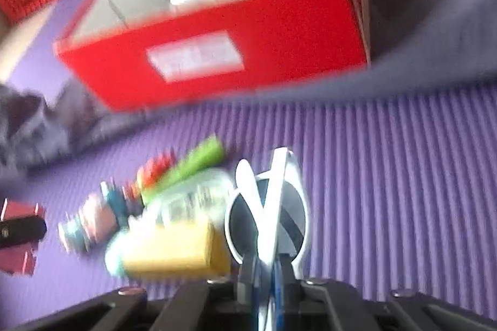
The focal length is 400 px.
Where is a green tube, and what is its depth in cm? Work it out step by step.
Location: (208, 153)
Opposite edges: (143, 202), (222, 144)
Size in pixels = √((222 - 143)² + (202 - 144)²) = 98 px
Physical size ≈ 8.0 cm
Depth = focal length × physical size / size in pixels = 400 × 8.0 / 98 = 32.7 cm
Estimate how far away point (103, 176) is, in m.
0.384
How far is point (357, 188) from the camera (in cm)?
27.8
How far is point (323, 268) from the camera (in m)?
0.254
